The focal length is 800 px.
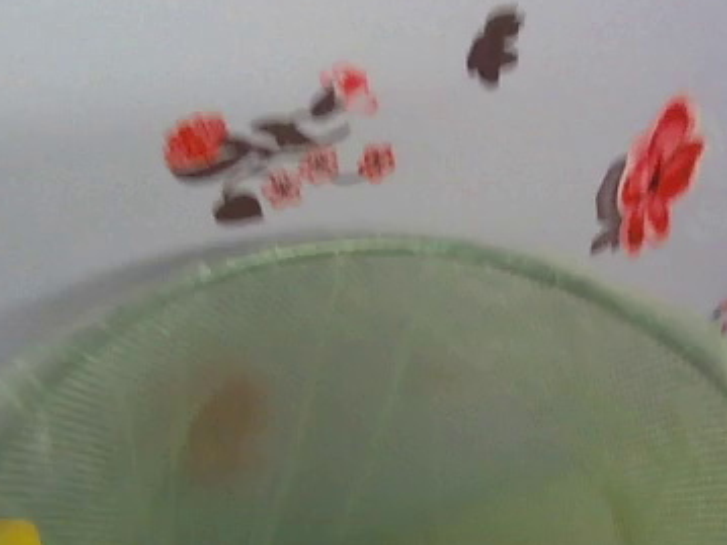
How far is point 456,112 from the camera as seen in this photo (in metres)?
0.432

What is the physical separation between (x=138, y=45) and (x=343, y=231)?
5.94 inches

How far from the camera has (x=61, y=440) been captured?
0.917 feet

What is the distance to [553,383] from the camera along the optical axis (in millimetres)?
340

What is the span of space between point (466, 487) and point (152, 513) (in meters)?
0.148

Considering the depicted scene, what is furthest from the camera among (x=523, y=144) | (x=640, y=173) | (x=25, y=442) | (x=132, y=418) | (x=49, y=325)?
(x=640, y=173)

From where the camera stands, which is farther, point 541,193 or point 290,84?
point 541,193

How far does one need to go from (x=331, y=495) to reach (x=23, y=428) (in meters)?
0.188

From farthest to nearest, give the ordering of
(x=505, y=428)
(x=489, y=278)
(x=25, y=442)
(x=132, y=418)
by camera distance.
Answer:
(x=505, y=428)
(x=489, y=278)
(x=132, y=418)
(x=25, y=442)

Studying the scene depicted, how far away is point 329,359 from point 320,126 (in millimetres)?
119

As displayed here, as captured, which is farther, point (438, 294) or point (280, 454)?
point (280, 454)

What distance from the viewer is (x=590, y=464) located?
33.7 centimetres

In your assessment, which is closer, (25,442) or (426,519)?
(25,442)

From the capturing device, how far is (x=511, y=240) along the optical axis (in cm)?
50.3

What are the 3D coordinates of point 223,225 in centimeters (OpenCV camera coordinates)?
(-7.1, -2.4, 41.4)

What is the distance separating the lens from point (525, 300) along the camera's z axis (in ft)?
1.104

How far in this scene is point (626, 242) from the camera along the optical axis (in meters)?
0.551

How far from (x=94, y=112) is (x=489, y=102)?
20.5cm

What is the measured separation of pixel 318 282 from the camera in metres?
0.345

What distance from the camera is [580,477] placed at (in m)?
0.344

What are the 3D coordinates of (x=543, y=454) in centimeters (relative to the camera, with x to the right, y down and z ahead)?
(8.2, 8.3, 35.7)

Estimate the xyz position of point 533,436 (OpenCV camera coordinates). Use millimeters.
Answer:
(78, 74, 357)

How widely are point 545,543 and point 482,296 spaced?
130 mm
